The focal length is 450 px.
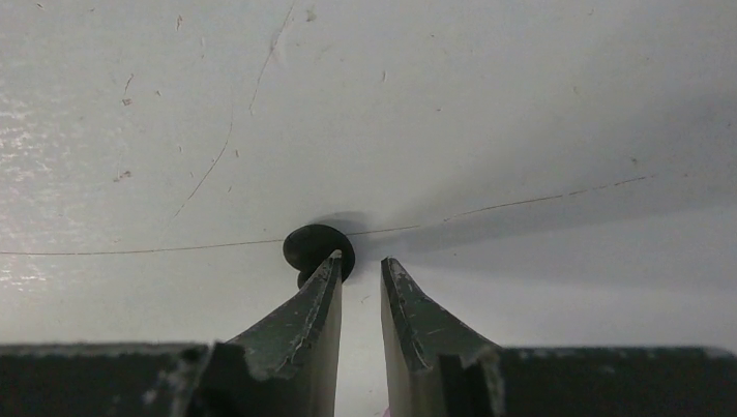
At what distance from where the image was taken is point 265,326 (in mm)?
87

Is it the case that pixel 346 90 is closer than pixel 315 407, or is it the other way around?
pixel 315 407

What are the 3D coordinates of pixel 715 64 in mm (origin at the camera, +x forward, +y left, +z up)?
(125, -97, 40)

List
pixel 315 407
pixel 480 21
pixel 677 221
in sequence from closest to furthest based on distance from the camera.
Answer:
1. pixel 315 407
2. pixel 480 21
3. pixel 677 221

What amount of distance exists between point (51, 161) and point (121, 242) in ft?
0.12

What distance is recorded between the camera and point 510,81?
12.9cm

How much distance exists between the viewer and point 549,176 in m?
0.14

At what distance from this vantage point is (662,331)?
0.17 meters

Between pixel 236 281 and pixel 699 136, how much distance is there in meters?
0.16

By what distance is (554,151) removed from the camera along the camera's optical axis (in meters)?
0.14

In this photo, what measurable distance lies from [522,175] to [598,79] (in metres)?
0.03

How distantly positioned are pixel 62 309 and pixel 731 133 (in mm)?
246

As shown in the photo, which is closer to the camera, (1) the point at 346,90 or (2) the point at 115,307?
(1) the point at 346,90

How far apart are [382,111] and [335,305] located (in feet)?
0.20

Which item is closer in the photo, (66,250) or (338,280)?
(338,280)

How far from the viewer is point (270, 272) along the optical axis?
164 millimetres

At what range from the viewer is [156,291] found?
0.17 meters

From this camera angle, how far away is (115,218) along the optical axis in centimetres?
15.7

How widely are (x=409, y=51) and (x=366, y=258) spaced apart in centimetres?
7.1

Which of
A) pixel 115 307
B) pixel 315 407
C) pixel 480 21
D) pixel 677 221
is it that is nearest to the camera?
pixel 315 407

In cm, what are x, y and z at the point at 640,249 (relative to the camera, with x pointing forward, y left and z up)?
(15.1, -9.2, -1.4)

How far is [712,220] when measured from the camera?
0.14 m

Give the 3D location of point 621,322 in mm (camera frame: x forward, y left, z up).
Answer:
(165, -94, -42)
